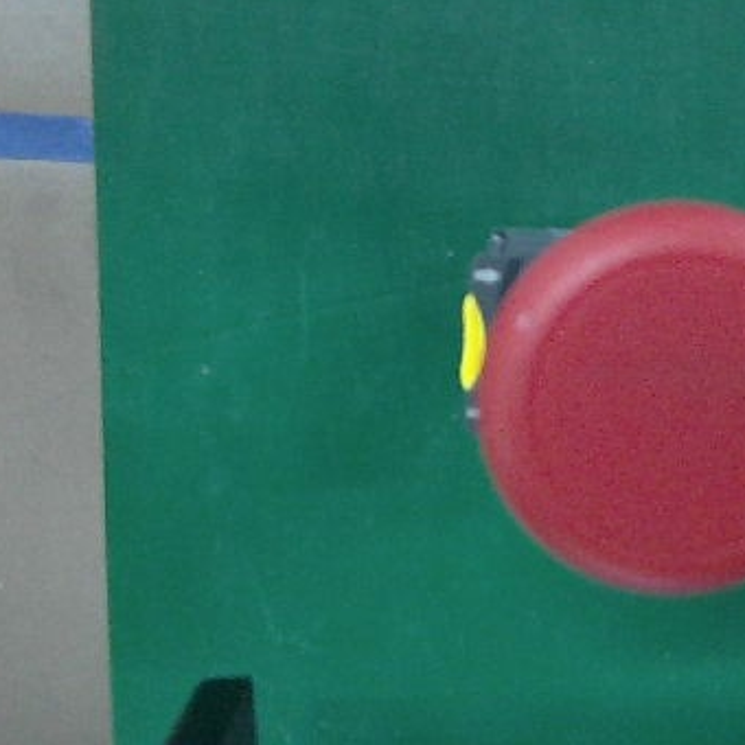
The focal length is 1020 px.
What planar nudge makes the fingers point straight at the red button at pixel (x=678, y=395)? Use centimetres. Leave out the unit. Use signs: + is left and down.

[-1.4, -5.1]

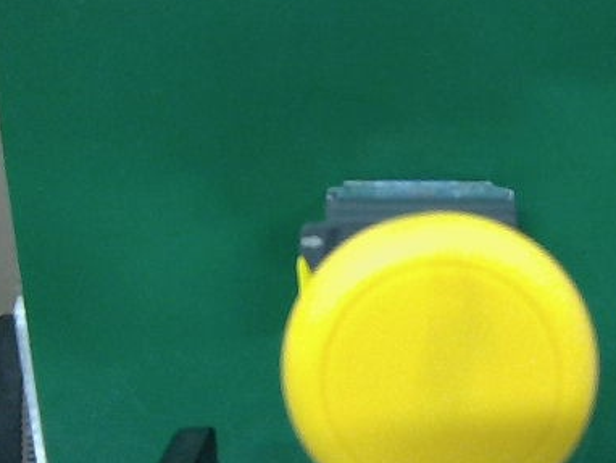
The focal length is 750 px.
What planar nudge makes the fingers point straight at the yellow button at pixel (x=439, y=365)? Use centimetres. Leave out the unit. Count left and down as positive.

[0.2, -2.5]

